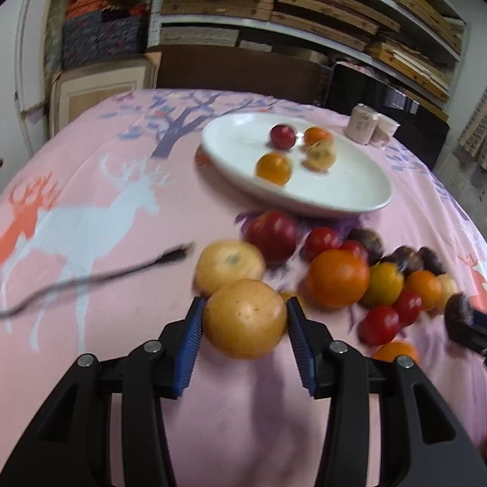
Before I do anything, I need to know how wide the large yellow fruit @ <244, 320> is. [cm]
4.1 cm

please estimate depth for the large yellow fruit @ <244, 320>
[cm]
10.0 cm

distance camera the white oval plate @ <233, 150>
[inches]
11.1 in

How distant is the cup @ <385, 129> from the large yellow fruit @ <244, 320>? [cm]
56.9 cm

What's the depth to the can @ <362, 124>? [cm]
42.0 cm

